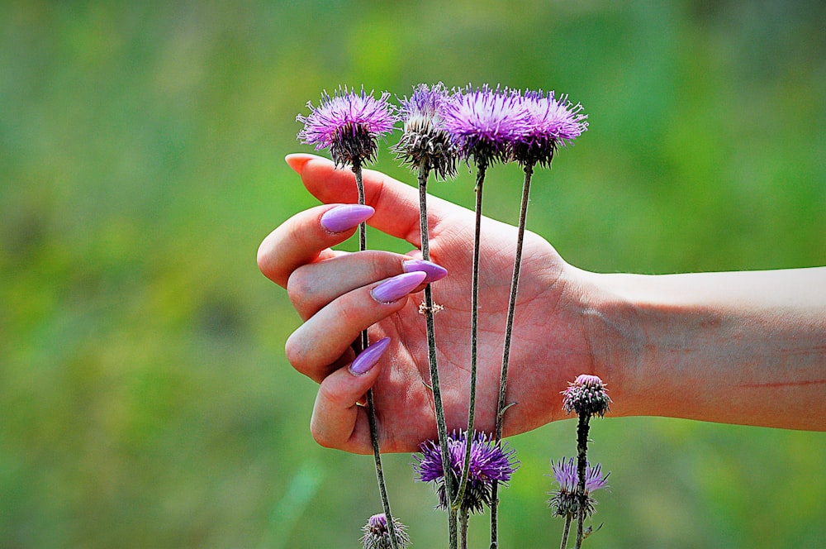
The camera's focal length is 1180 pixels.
**Question:** Give the true size of the cluster of purple flowers seen at (x=446, y=126) along its longest axis.
**Answer:** approx. 0.107 m

**Question:** Where along the depth axis is the cluster of purple flowers seen at (x=446, y=126), counting from the camera?
**Answer:** approx. 0.442 m

**Question:** please estimate depth for the flower stem seen at (x=472, y=344)
**Answer:** approx. 0.448 m

